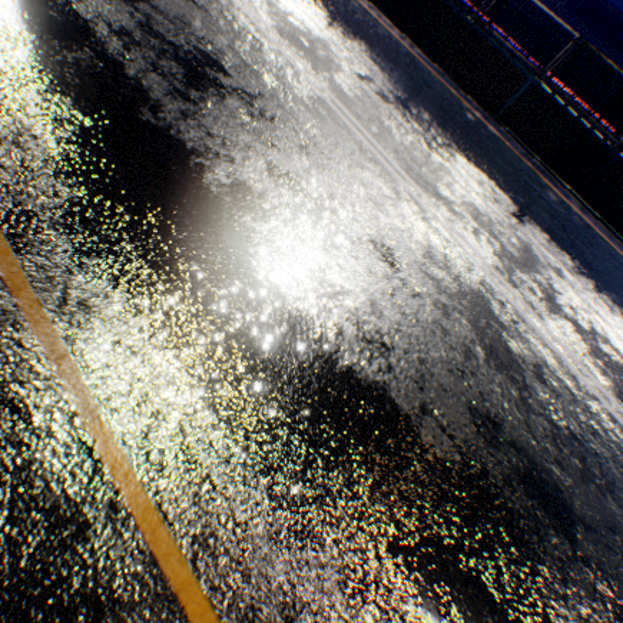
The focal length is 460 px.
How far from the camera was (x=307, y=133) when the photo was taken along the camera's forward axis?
252 inches

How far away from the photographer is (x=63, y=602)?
95.4 inches

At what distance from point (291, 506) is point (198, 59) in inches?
224

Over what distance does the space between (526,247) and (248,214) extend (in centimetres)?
572

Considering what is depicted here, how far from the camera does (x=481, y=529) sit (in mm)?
4177

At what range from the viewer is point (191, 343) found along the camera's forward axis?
357 cm

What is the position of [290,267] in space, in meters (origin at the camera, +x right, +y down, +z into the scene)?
(-0.23, -0.47, 4.65)

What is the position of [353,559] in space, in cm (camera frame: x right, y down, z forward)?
(27, 167, 340)

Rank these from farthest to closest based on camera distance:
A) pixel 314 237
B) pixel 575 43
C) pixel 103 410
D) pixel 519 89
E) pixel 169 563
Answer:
1. pixel 519 89
2. pixel 575 43
3. pixel 314 237
4. pixel 103 410
5. pixel 169 563

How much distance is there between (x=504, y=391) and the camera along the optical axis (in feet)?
17.9

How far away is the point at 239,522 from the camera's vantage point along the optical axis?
3.10 metres

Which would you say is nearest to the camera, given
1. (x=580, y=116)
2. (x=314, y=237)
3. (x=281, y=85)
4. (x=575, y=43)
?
(x=314, y=237)

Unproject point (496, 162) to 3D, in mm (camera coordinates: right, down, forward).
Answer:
(4184, -3426, 10283)

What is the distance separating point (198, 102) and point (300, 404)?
393 cm

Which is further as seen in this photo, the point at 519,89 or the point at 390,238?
the point at 519,89

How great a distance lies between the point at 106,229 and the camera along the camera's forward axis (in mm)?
3685

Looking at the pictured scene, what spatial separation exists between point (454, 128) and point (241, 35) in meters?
5.41

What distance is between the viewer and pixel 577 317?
25.3ft

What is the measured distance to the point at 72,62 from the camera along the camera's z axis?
455 cm

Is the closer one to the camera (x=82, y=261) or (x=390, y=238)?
(x=82, y=261)

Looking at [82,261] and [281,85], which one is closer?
[82,261]

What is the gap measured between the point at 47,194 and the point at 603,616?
5.88 metres

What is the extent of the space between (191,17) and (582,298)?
804 cm
